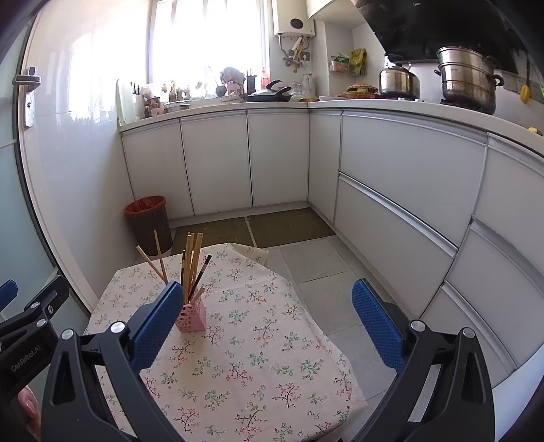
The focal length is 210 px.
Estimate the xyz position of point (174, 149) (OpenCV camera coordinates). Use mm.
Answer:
(-567, -457, 1122)

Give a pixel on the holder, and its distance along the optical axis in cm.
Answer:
[191, 316], 41.2 cm

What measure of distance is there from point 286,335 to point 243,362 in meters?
0.12

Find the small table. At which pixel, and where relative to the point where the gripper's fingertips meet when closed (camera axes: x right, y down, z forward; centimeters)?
[258, 384], offset (-2.0, 27.8, 19.5)

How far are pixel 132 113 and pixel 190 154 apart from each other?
1.936 ft

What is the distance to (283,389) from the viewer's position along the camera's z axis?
0.31 m

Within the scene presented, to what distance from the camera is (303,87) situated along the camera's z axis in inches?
57.17

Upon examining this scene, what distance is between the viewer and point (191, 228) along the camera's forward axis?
4.500 ft

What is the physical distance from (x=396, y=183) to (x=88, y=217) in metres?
1.25

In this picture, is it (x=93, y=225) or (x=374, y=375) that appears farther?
(x=93, y=225)

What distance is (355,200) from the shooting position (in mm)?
929

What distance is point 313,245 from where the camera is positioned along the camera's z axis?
117.3 centimetres

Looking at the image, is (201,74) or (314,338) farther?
(201,74)

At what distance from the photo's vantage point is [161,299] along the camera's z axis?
0.288ft

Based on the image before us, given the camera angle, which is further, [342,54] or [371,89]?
[342,54]

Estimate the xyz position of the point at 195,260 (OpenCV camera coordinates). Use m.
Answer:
(-0.163, 0.079, 0.447)

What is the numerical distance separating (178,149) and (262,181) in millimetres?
584

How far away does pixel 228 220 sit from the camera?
4.790 ft

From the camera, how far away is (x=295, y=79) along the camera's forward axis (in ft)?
4.98
